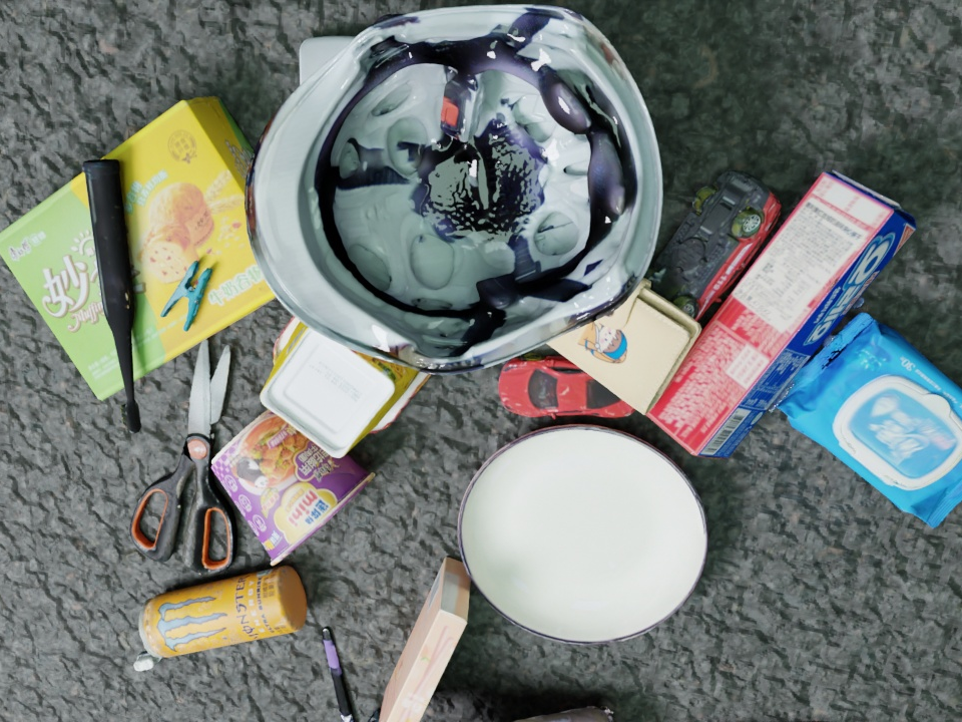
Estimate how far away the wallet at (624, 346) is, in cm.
66.3
